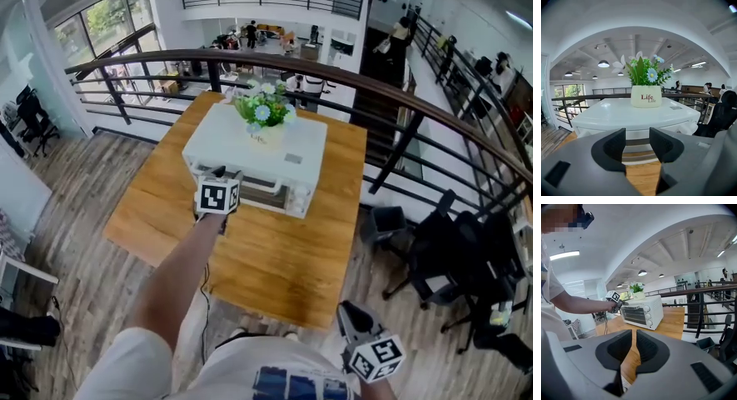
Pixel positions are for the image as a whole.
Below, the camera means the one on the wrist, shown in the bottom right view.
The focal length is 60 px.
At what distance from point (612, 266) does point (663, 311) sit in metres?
2.504

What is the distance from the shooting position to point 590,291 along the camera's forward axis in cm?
259.8

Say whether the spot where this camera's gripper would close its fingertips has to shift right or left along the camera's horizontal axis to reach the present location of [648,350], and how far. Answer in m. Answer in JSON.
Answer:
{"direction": "right", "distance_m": 0.027}

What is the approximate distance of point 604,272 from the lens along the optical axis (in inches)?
105.30

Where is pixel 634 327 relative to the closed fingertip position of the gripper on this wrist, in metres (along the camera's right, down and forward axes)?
(-0.028, 0.218, 0.472)

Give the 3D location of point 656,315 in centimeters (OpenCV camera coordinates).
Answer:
(14.1, 10.9, 46.3)

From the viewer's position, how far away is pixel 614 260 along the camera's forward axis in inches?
72.65

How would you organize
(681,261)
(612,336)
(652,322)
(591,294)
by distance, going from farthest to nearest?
1. (681,261)
2. (591,294)
3. (652,322)
4. (612,336)

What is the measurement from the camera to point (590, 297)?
258.1 cm

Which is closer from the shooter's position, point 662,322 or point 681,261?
point 662,322

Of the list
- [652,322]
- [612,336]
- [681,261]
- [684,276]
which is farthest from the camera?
[684,276]

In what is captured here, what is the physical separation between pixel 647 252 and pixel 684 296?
13.154 feet

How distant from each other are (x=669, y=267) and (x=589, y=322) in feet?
22.818

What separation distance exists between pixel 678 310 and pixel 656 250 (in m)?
3.957

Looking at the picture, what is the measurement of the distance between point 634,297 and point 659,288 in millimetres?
5792

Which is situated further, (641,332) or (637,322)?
(637,322)

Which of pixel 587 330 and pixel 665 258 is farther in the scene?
pixel 665 258

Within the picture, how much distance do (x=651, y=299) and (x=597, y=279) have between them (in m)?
3.281

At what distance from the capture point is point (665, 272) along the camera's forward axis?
15.570 feet

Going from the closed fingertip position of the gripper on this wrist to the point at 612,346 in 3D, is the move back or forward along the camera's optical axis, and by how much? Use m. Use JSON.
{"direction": "back", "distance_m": 0.050}

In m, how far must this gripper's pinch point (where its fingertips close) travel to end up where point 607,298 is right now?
0.349

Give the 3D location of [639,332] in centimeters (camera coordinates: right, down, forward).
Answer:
(0.2, 5.2, 9.4)

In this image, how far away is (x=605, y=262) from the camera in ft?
8.002

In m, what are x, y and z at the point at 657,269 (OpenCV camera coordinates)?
(1.736, -3.031, 4.894)

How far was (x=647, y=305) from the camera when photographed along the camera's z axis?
418 millimetres

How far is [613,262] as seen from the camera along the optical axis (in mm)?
1905

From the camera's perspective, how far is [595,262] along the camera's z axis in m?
2.130
